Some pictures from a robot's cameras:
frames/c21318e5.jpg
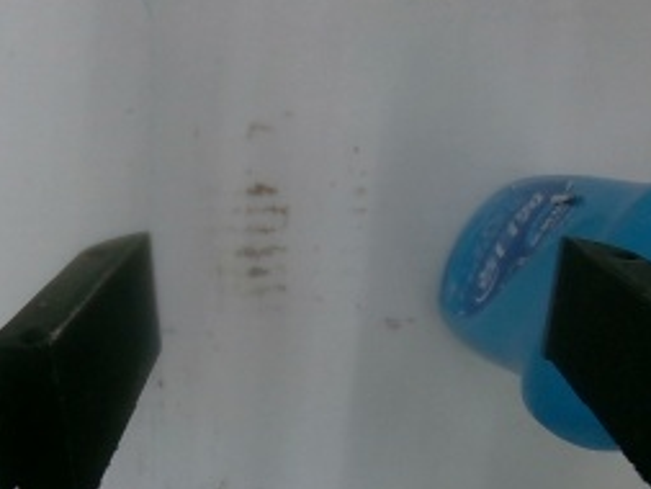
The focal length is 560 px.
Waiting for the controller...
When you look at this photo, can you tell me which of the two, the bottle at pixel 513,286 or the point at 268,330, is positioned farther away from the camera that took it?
the point at 268,330
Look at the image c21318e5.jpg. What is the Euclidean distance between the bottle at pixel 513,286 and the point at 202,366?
approximately 17.9cm
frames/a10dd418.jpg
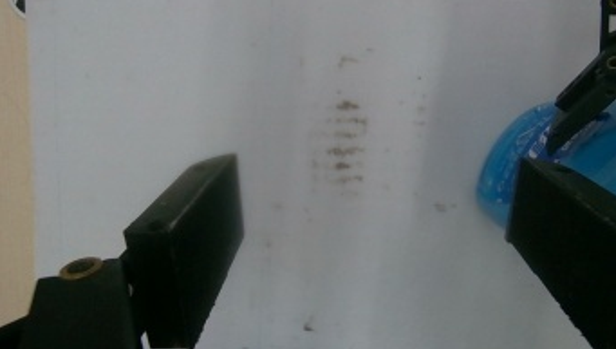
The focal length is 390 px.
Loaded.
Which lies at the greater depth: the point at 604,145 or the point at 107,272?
the point at 604,145
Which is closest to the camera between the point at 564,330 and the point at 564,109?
the point at 564,109
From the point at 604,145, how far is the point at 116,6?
approximately 33.4cm
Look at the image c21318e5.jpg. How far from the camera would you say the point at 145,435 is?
approximately 31.6cm
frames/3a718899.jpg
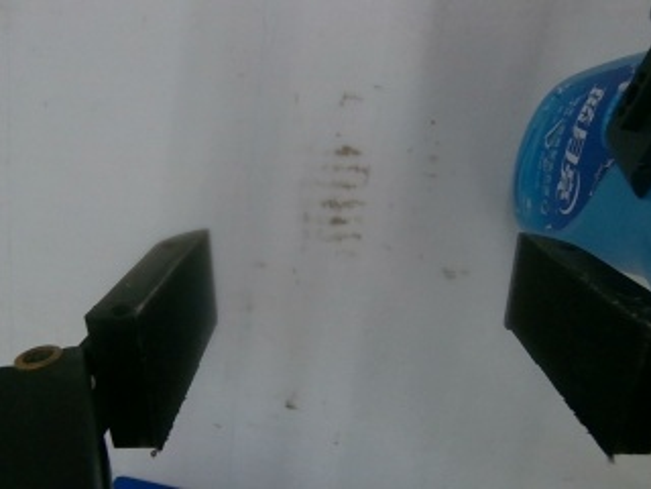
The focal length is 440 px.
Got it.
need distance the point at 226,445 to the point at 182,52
approximately 27.5cm
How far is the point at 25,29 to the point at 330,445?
approximately 35.4cm
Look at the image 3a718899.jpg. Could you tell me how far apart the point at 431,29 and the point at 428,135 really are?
approximately 6.3cm
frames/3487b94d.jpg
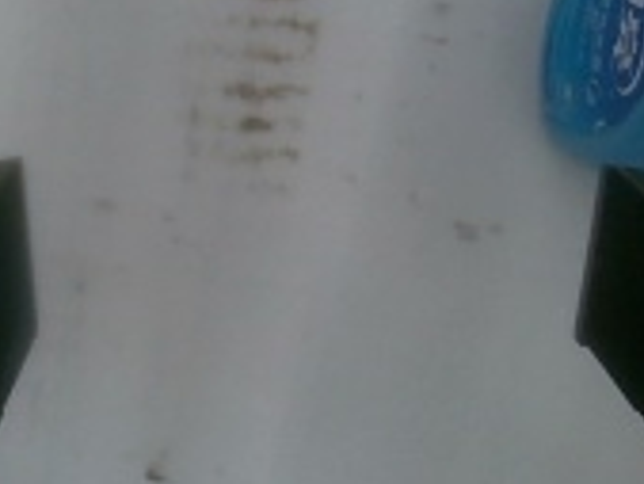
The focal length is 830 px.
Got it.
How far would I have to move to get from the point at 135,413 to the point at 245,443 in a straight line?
approximately 4.2cm
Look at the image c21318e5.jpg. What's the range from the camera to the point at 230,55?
approximately 29.7cm
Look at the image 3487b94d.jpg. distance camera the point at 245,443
approximately 30.2cm
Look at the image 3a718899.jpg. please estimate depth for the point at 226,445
approximately 31.9cm
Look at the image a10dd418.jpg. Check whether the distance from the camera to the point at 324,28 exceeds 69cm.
no
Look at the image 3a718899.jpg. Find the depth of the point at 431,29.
approximately 26.7cm
